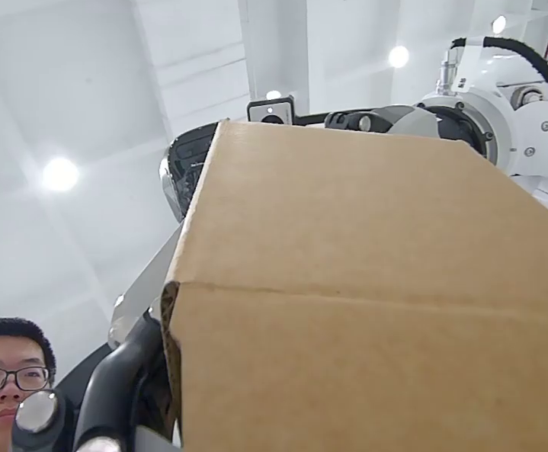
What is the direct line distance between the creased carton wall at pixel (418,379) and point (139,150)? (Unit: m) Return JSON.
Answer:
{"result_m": 4.31}
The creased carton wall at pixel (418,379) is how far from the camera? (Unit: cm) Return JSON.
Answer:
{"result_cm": 6}
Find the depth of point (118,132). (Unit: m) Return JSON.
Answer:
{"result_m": 3.80}
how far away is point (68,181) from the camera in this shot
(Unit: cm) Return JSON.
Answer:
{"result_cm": 377}
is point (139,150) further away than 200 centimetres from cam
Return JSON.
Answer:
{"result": true}
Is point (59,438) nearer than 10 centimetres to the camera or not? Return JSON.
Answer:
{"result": true}
